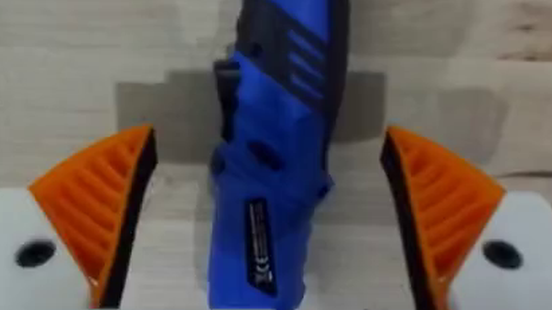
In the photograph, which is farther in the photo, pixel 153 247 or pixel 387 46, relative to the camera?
pixel 153 247

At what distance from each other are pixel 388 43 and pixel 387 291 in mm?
145

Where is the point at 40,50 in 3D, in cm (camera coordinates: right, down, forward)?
(-11.3, -5.0, 22.9)

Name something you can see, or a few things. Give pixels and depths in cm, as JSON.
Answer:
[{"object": "screwdriver", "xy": [277, 106], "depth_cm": 20.7}]

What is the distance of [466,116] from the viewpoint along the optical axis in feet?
0.834

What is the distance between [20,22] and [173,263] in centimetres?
15.0

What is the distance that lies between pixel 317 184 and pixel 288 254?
3.6cm

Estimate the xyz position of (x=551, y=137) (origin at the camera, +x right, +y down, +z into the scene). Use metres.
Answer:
(0.143, -0.009, 0.261)

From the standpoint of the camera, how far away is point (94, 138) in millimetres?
248

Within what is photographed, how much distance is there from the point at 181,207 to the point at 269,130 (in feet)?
0.272

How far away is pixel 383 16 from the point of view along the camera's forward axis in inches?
9.14

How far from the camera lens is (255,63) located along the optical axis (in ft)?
0.663

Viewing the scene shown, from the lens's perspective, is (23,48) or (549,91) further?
(549,91)

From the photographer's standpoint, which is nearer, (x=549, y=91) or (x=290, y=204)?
(x=290, y=204)

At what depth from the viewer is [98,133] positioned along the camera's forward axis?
0.811ft

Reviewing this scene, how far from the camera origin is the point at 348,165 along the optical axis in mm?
262

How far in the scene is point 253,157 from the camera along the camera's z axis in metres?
0.215

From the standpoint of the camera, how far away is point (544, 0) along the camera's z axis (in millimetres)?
233
